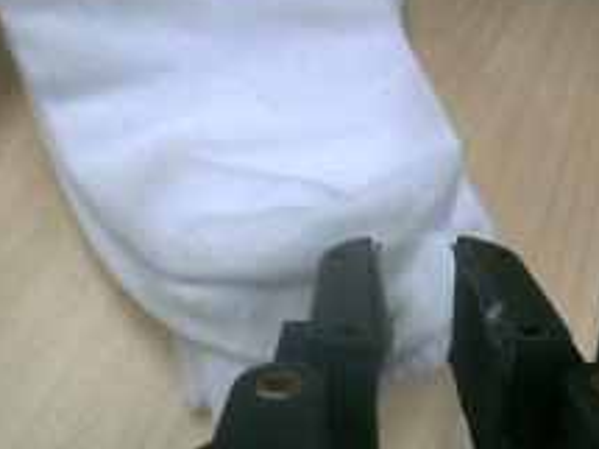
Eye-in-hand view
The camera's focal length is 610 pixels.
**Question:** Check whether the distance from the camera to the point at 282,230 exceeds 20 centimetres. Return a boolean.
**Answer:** false

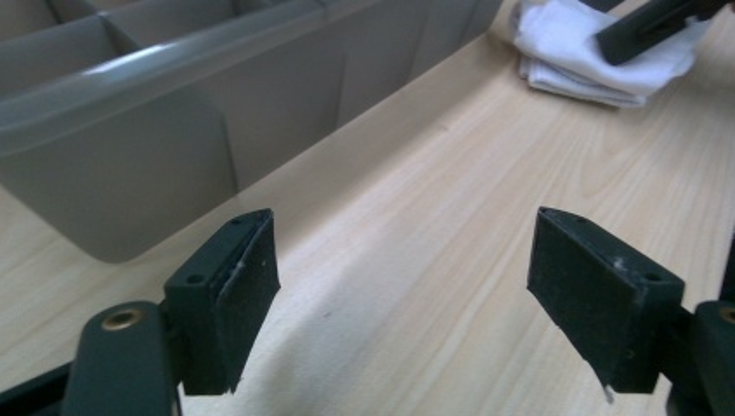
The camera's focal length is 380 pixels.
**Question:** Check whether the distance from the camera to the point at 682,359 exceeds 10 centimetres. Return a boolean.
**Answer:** false

